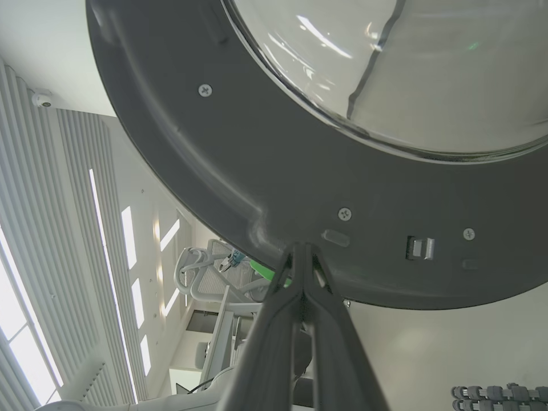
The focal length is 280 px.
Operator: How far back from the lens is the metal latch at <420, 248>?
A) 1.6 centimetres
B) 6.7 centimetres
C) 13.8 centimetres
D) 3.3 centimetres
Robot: C
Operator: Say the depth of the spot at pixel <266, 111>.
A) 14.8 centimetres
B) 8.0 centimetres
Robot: A
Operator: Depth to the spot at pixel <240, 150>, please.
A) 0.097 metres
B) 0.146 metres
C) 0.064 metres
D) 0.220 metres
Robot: B
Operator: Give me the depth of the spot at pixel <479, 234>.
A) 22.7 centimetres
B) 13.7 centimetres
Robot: B
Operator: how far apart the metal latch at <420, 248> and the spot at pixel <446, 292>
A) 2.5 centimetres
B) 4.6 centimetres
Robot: A
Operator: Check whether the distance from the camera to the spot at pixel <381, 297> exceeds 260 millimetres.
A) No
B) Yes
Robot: A
